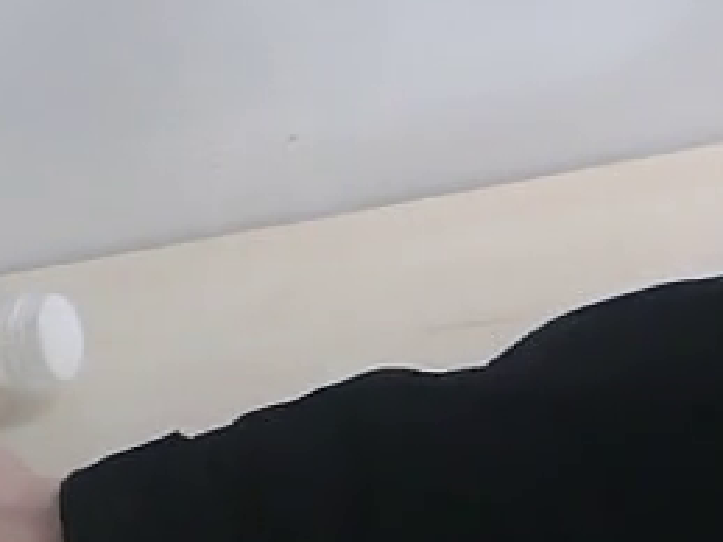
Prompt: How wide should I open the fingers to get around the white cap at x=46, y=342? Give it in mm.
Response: About 31 mm.

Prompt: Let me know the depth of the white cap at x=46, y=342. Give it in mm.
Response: About 558 mm.

